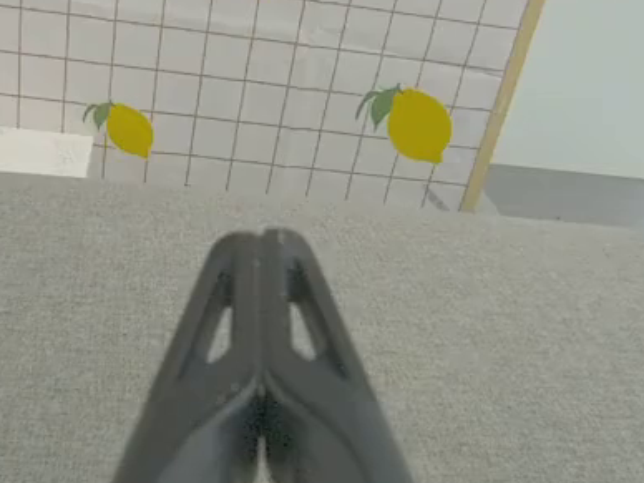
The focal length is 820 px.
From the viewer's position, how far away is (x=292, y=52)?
0.865m

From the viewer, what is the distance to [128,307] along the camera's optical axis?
31.1cm

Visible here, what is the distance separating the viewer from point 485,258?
1.313 feet

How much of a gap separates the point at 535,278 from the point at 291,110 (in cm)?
55.3

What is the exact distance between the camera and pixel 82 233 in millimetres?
351

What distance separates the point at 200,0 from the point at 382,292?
556 mm

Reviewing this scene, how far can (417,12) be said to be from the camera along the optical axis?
2.830 ft

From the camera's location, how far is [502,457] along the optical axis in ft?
0.924

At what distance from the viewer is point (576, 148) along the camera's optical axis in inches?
46.56

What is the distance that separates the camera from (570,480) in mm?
279

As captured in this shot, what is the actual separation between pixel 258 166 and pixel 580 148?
0.500 m

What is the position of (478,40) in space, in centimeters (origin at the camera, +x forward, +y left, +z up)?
(89.2, -16.5, 21.7)

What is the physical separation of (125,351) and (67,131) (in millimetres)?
642

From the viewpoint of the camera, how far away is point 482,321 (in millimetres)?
351

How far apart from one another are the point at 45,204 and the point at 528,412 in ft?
0.735

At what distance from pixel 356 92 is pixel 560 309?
1.866 ft

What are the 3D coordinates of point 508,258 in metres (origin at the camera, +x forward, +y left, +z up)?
(0.405, -0.088, -0.007)

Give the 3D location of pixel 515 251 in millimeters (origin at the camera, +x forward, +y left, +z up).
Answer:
(413, -93, -4)
